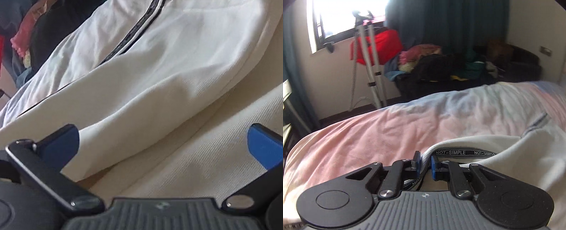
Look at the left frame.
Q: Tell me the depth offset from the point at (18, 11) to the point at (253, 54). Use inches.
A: About -41.5 inches
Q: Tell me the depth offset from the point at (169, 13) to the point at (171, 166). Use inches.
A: About -5.7 inches
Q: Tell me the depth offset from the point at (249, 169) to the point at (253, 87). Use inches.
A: About 1.2 inches
